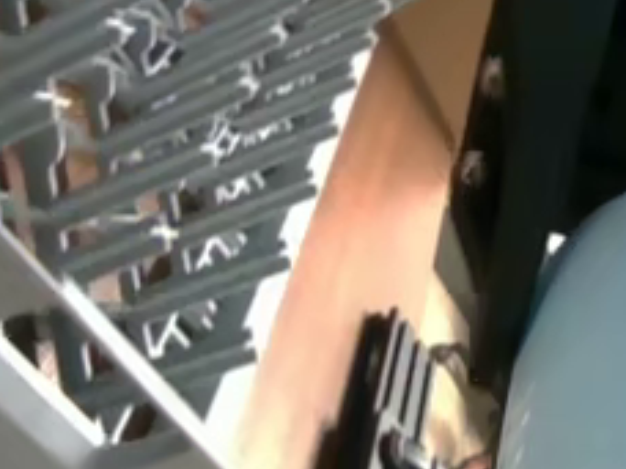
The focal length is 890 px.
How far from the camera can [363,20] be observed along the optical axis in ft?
1.961

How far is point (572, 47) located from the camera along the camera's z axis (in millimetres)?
137

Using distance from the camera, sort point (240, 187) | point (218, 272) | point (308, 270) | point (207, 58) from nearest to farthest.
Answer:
1. point (218, 272)
2. point (207, 58)
3. point (240, 187)
4. point (308, 270)

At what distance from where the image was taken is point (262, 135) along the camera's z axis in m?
0.526

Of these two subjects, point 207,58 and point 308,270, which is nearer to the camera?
point 207,58

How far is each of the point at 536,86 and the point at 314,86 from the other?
0.390m

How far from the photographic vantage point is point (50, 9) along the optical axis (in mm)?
440

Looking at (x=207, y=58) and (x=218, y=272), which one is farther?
(x=207, y=58)

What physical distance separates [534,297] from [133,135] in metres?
0.313

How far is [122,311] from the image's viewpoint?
403mm

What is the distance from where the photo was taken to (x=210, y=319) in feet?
1.377

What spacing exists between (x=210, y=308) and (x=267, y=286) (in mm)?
44

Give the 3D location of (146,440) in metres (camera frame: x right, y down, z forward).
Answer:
(-0.049, 0.063, 0.286)

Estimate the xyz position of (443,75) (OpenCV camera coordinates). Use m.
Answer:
(0.127, -0.154, 0.859)

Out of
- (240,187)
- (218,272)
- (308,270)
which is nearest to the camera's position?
(218,272)

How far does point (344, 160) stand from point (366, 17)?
0.378 feet

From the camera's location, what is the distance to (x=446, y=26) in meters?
0.827

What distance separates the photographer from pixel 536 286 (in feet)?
0.418

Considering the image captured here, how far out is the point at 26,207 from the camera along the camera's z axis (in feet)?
1.255

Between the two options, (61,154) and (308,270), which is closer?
(61,154)

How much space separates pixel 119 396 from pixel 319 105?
275 millimetres

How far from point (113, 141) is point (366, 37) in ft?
0.677

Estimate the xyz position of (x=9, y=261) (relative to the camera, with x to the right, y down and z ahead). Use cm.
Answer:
(-7.6, 0.7, 24.8)
